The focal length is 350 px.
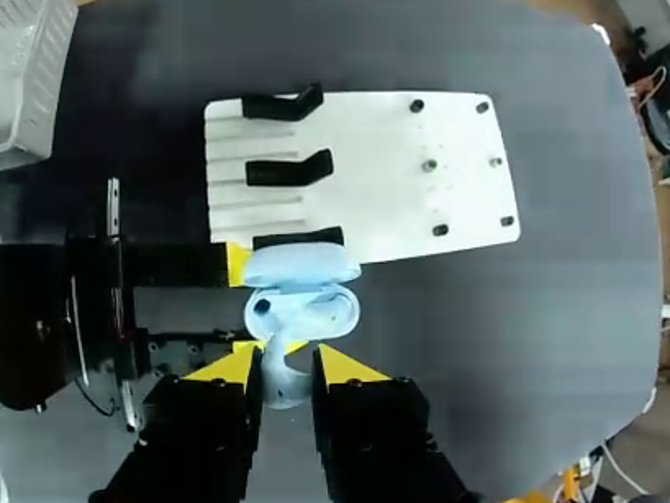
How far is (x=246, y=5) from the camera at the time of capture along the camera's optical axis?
298 mm

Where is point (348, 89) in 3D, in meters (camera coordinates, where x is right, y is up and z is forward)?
(0.015, 0.155, 0.308)

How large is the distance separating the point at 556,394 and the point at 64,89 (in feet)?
2.19

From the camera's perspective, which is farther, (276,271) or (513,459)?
(513,459)

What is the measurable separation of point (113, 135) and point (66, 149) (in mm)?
59

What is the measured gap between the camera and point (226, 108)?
0.28 m

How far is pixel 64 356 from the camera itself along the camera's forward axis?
117mm

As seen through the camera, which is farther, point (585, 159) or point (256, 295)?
point (585, 159)

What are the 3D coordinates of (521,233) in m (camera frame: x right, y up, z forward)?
(0.199, 0.015, 0.331)

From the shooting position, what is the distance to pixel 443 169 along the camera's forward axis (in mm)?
313

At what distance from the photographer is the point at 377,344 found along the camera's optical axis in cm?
29.9

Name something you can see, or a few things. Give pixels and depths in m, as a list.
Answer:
- pale earbud [280, 380]: 0.102 m
- blue case [303, 297]: 0.147 m

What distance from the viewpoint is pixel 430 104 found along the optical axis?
316 millimetres

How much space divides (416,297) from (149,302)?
0.23 meters

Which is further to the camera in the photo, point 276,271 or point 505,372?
point 505,372

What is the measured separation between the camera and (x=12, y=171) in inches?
9.62

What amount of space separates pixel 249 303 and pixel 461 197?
0.24 meters

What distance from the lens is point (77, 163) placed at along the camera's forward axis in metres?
0.26
